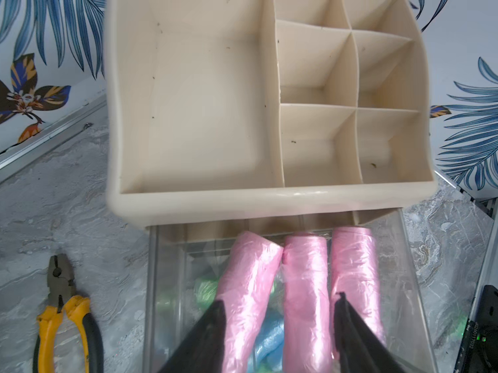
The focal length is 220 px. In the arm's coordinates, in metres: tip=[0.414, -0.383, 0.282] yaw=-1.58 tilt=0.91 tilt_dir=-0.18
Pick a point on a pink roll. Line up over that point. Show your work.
Pink roll: at (246, 281)
Where the gripper would land: (260, 305)
Error right in the picture ~ -0.012 m
Error up in the picture ~ 0.015 m
Picture right, in the arm's axes = (cos(yaw), sin(yaw)) = (cos(-1.58), sin(-1.58)) = (-0.009, -1.000)
Picture up, in the arm's axes = (-sin(yaw), cos(yaw)) = (1.000, -0.009)
Move = error right * picture right + error up * picture up = -0.012 * (-0.009, -1.000) + 0.015 * (1.000, -0.009) = (0.015, 0.012) m
Goal = tip + move = (0.414, -0.383) + (0.015, 0.012) = (0.429, -0.371) m
Distance to move = sqrt(0.015**2 + 0.012**2) = 0.019 m
Lined up before moving (within 0.02 m)? 0.019 < 0.02, so yes
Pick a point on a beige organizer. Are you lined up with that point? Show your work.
Beige organizer: at (235, 134)
Where the gripper would land: (260, 305)
Error right in the picture ~ -0.028 m
Error up in the picture ~ 0.106 m
Picture right, in the arm's axes = (cos(yaw), sin(yaw)) = (cos(-1.58), sin(-1.58)) = (-0.009, -1.000)
Picture up, in the arm's axes = (-sin(yaw), cos(yaw)) = (1.000, -0.009)
Move = error right * picture right + error up * picture up = -0.028 * (-0.009, -1.000) + 0.106 * (1.000, -0.009) = (0.106, 0.027) m
Goal = tip + move = (0.414, -0.383) + (0.106, 0.027) = (0.520, -0.356) m
Distance to move = sqrt(0.106**2 + 0.027**2) = 0.109 m
Lined up (within 0.02 m)? 0.109 >= 0.02, so no
